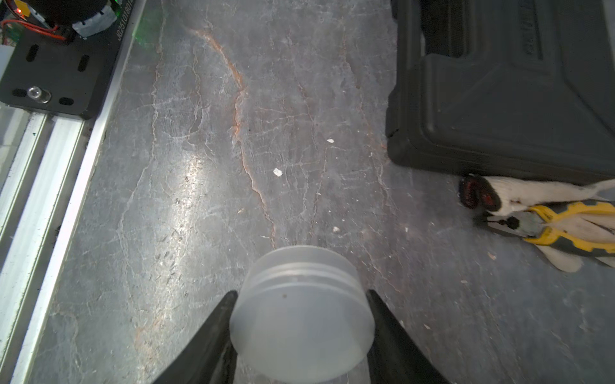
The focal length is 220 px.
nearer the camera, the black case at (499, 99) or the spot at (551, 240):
The black case at (499, 99)
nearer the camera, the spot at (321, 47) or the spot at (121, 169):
The spot at (121, 169)
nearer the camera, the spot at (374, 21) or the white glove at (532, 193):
The white glove at (532, 193)
